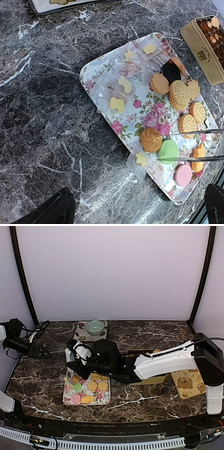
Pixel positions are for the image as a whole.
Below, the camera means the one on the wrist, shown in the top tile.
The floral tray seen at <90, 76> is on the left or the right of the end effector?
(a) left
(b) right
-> (a)
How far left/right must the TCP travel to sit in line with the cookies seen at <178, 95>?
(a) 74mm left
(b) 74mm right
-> (b)
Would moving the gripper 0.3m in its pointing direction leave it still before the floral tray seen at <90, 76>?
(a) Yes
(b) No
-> (b)
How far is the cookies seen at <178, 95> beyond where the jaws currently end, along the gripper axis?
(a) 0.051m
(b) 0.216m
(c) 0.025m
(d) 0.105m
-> (b)
